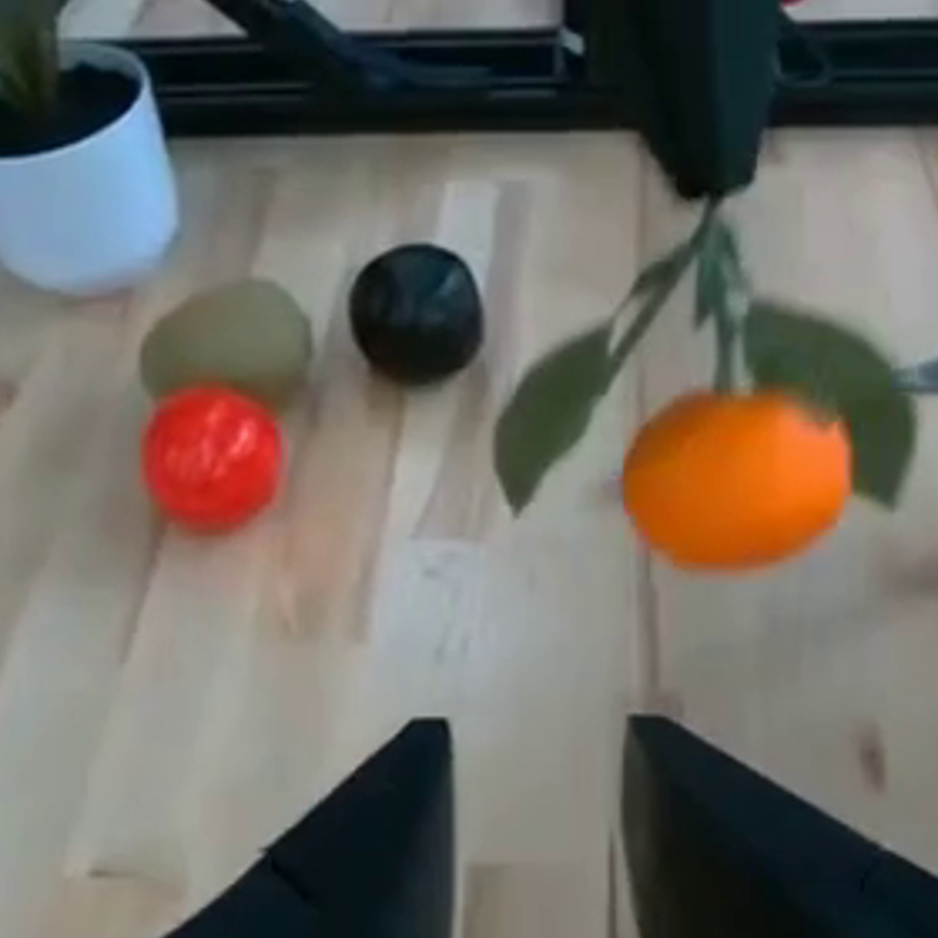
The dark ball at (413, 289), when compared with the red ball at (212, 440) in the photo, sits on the right.
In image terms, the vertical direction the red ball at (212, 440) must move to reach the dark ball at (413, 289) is up.
